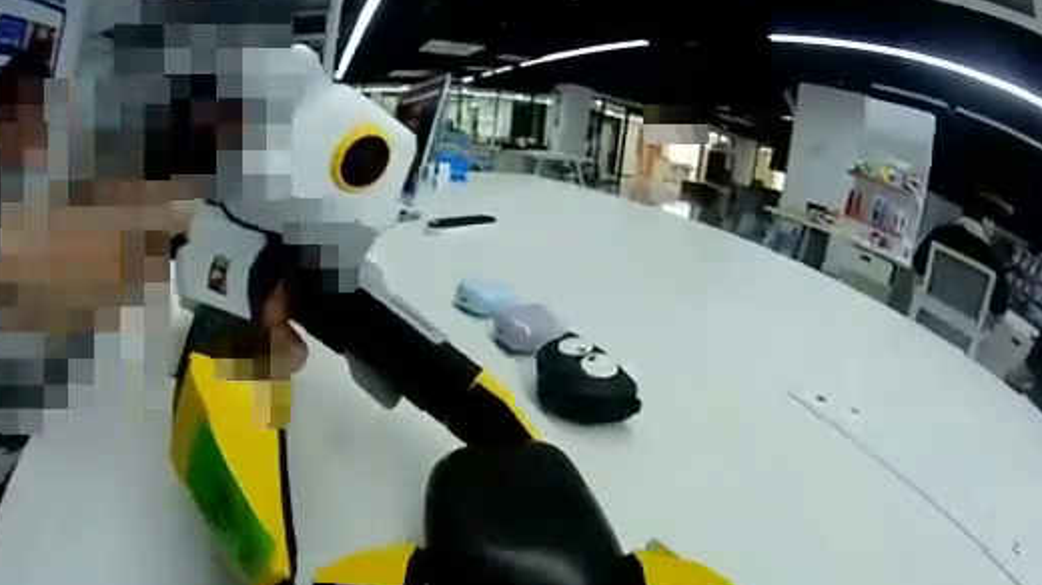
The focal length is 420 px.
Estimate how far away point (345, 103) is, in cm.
11.9
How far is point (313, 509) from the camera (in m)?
0.162
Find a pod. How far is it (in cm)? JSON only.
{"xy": [519, 543], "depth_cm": 9.7}
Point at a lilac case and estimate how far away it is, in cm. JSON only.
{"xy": [528, 327], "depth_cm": 30.2}
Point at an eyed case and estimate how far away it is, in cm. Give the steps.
Position in the image: (588, 379)
Endpoints: (536, 378), (634, 378)
Span in the image = 634 − 536 = 98 px
Actual span ≈ 5.8 cm
Distance = focal length × actual span / span in the image = 420 × 5.8 / 98 = 24.9 cm
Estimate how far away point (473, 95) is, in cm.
516.7
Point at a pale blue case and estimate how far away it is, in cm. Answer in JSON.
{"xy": [485, 295], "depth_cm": 35.1}
